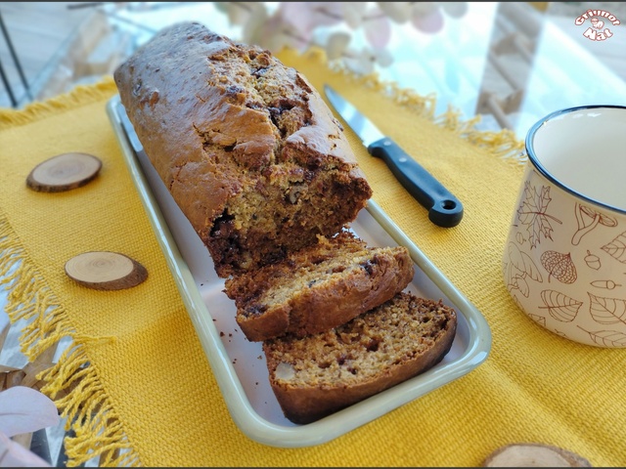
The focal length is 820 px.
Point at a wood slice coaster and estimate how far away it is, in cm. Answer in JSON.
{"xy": [534, 456], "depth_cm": 37.4}
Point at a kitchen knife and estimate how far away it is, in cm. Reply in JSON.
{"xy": [401, 165], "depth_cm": 55.4}
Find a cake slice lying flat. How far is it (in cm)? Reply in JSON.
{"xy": [359, 357], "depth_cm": 40.2}
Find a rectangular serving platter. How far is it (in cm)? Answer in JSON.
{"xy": [247, 356], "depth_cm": 42.3}
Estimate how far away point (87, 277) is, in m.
0.475
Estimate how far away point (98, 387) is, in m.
0.420
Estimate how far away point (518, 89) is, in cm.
68.3
